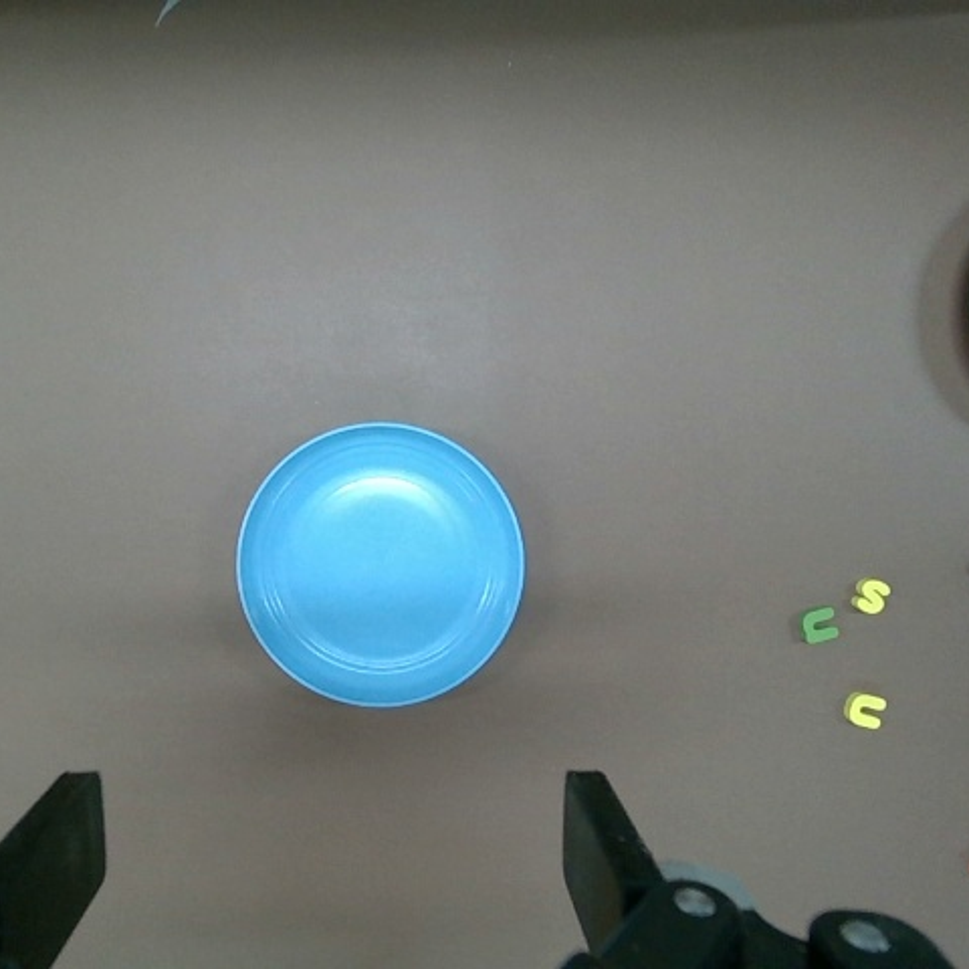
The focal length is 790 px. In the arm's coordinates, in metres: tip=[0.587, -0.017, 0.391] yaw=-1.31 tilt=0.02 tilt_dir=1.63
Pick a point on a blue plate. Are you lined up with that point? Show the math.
Blue plate: at (382, 540)
Going straight down, the gripper lands at: (381, 534)
Gap right in the picture ≈ 0.001 m
Gap up in the picture ≈ -0.004 m
Picture right, in the arm's axes = (cos(yaw), sin(yaw)) = (cos(-1.31), sin(-1.31)) = (0.258, -0.966)
Picture up, in the arm's axes = (-sin(yaw), cos(yaw)) = (0.966, 0.258)
Move = gap right × picture right + gap up × picture up = 0.001 × (0.258, -0.966) + (-0.004) × (0.966, 0.258) = (-0.004, -0.002) m
New position = tip + move = (0.587, -0.017) + (-0.004, -0.002) = (0.583, -0.019) m
Length of the move = √((-0.004)² + (-0.002)²) = 0.004 m
Lined up (within 0.02 m)? 0.004 < 0.02, so yes
